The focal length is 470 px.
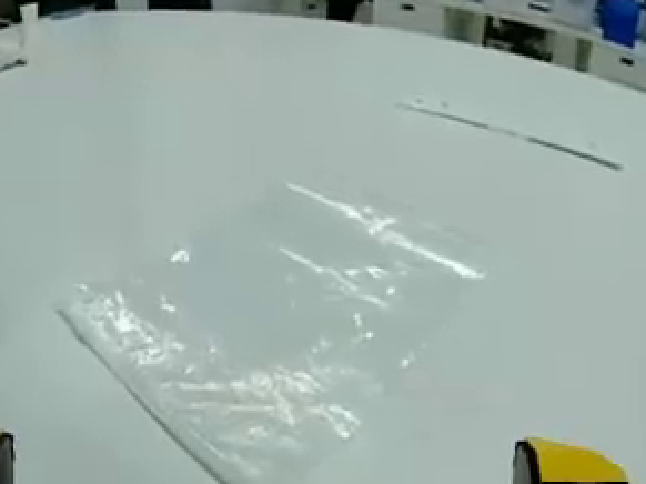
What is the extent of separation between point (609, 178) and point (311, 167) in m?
0.338

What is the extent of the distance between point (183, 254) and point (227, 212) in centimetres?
5.8

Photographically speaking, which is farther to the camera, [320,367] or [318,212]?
[318,212]

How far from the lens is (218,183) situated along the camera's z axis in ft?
1.230

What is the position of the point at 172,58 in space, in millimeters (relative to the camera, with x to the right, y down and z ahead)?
(-260, -321, 744)

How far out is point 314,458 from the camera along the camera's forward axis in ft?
0.604

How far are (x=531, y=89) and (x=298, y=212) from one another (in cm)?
60.5

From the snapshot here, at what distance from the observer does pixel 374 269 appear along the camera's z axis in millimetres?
295

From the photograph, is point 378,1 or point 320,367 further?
point 378,1

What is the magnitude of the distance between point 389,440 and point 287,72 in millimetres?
612

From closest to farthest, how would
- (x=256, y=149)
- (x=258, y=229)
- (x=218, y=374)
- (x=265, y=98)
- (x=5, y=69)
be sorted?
1. (x=218, y=374)
2. (x=258, y=229)
3. (x=256, y=149)
4. (x=265, y=98)
5. (x=5, y=69)

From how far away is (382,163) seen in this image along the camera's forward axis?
427mm

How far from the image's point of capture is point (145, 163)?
396mm

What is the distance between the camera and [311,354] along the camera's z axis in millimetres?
234

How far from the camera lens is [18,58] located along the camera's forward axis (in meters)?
0.765

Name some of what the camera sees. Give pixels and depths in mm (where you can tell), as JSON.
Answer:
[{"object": "white table", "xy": [214, 125], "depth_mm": 479}, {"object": "clear bag", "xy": [280, 336]}]

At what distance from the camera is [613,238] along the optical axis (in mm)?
349

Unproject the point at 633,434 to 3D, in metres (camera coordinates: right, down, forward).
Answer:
(0.167, 0.102, 0.192)
